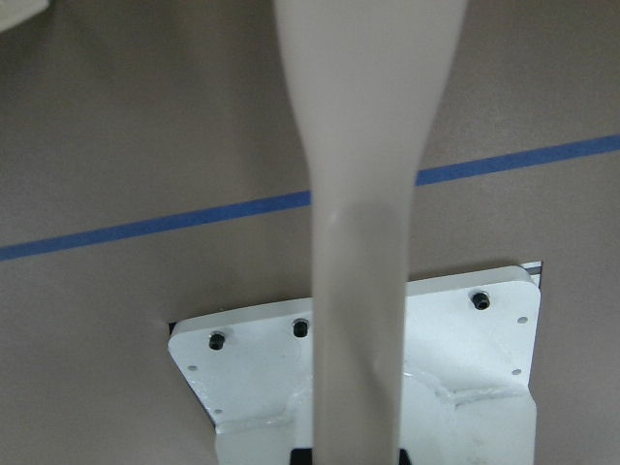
Along the camera's viewing axis, the surface at <412, 150> is 10 centimetres out.
The distance between the lens and the surface at <373, 232> is 9 centimetres.
How much farther the surface at <169, 419> is than the surface at <365, 134> from the camera: 31 centimetres.
The surface at <132, 151> lies at roughly 24 centimetres from the camera.
